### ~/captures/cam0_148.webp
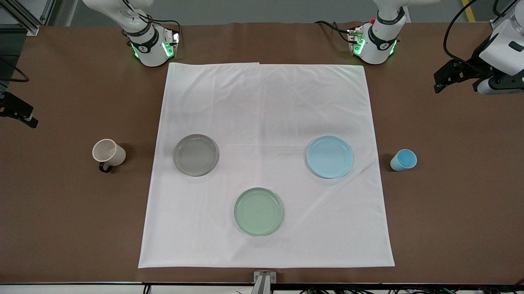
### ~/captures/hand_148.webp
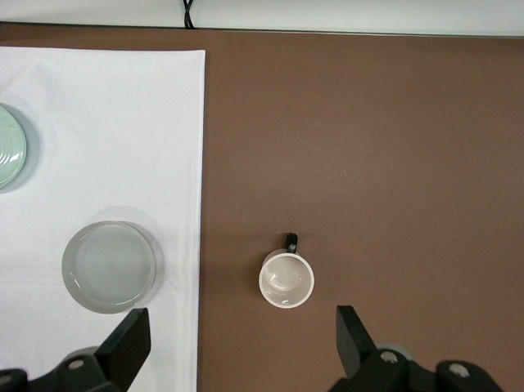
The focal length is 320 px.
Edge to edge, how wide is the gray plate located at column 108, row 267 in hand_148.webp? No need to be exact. 19cm
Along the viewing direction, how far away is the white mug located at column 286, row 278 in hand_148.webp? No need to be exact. 63cm
